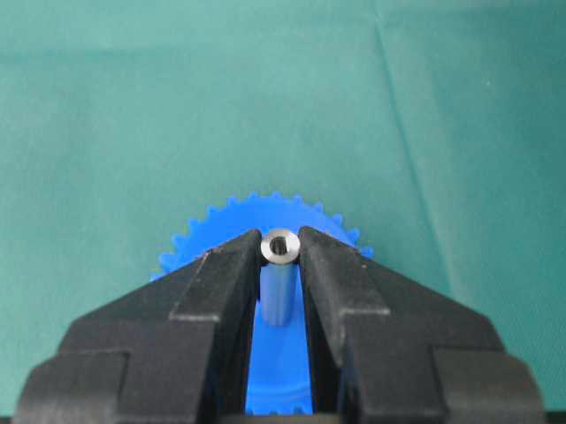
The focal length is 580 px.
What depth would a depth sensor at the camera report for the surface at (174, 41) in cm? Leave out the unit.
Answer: 26.5
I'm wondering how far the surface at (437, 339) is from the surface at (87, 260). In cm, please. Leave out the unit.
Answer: 17.9
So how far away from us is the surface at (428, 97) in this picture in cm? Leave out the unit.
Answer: 25.9
